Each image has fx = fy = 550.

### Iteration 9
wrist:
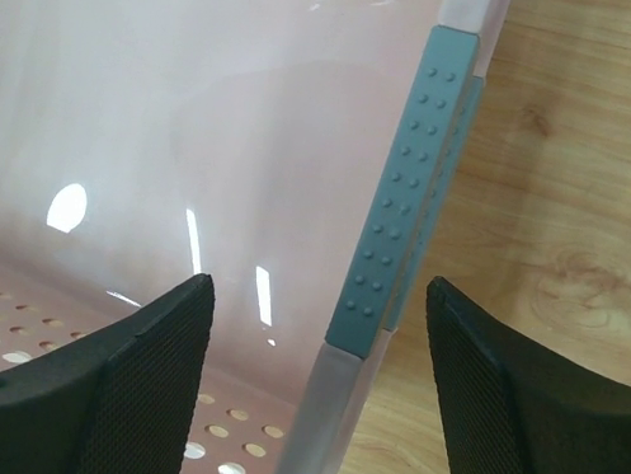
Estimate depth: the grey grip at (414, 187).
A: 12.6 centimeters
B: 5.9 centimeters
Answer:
A: 12.6 centimeters
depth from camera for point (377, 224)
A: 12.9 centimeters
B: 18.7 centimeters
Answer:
A: 12.9 centimeters
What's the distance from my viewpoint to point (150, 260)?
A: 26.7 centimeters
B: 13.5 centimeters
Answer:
A: 26.7 centimeters

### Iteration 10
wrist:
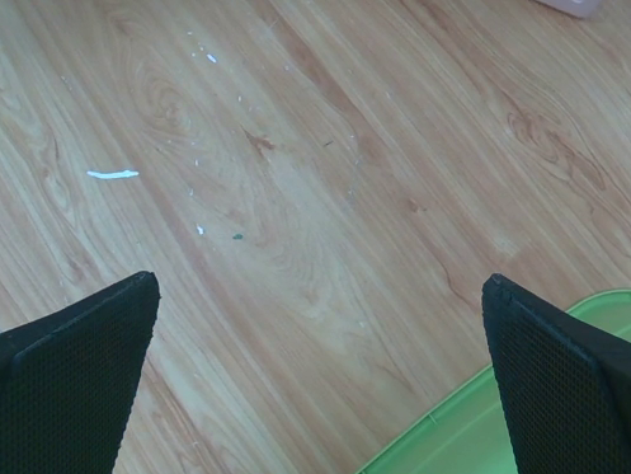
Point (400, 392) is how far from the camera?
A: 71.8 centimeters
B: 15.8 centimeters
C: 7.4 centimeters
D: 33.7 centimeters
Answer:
D: 33.7 centimeters
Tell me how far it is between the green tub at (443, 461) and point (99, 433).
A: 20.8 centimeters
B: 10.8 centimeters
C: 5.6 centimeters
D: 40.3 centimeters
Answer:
A: 20.8 centimeters
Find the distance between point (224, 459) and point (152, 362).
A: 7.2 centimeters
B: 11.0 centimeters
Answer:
A: 7.2 centimeters

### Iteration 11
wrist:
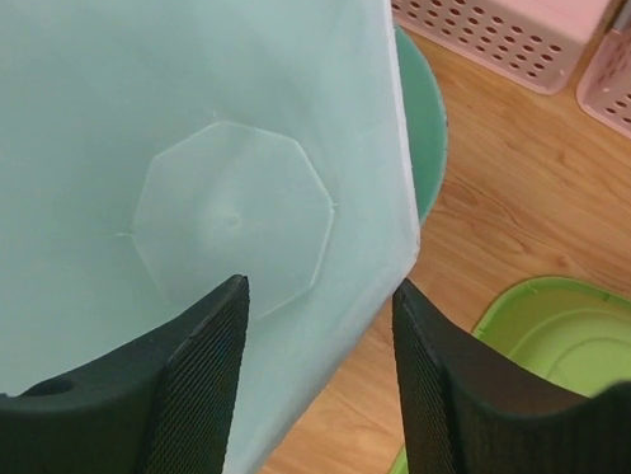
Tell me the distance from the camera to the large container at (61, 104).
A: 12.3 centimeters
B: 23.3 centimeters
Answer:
B: 23.3 centimeters
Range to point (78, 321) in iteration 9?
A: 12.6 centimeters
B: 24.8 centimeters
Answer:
B: 24.8 centimeters
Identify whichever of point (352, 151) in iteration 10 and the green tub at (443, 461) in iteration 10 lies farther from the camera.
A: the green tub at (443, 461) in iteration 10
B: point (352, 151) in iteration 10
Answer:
B: point (352, 151) in iteration 10

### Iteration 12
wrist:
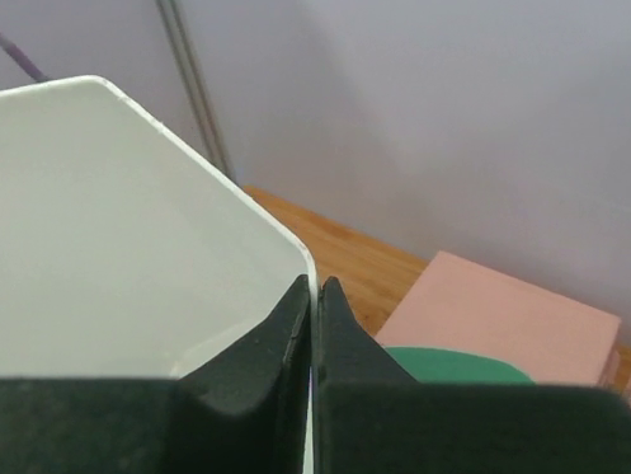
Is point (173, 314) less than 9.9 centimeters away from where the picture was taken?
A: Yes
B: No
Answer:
B: No
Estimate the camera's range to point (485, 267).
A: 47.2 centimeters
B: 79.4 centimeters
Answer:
B: 79.4 centimeters
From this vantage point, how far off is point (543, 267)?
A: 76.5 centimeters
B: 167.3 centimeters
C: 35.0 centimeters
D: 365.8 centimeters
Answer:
A: 76.5 centimeters
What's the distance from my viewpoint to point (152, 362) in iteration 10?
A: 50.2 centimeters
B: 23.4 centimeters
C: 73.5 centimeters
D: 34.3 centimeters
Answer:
D: 34.3 centimeters
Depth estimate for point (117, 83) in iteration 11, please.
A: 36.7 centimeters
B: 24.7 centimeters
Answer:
B: 24.7 centimeters
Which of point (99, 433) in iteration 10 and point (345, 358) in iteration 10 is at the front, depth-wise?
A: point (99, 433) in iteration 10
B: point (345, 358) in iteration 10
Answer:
A: point (99, 433) in iteration 10
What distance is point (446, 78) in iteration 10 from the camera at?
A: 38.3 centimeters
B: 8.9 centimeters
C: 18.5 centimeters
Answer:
A: 38.3 centimeters
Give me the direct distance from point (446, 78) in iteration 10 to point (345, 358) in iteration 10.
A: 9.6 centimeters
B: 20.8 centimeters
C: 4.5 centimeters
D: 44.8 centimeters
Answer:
B: 20.8 centimeters
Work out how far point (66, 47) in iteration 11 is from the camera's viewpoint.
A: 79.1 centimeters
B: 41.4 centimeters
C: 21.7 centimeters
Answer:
C: 21.7 centimeters
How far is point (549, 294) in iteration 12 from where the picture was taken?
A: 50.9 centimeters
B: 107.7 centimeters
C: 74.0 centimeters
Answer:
C: 74.0 centimeters
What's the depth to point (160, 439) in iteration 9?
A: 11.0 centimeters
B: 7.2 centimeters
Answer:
A: 11.0 centimeters
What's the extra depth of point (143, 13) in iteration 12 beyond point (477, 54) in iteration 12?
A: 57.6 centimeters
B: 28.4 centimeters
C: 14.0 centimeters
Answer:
B: 28.4 centimeters
